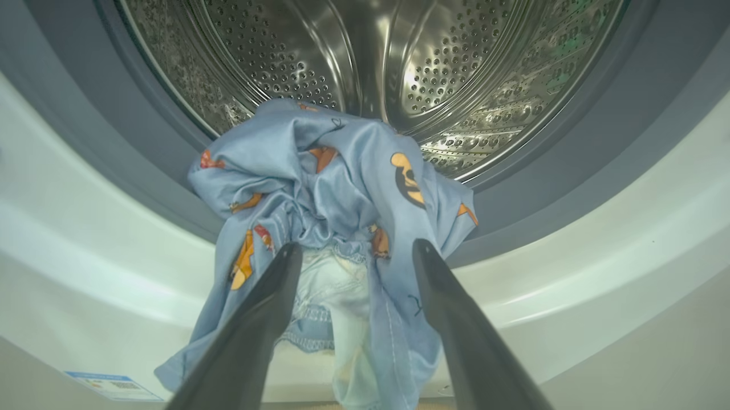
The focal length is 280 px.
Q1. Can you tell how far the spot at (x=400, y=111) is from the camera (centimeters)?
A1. It's 45.1 cm away.

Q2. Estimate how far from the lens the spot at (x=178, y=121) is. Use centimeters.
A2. Maybe 17.5 cm.

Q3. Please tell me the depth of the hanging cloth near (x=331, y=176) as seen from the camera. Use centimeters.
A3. The camera is 14.0 cm from the hanging cloth near (x=331, y=176).

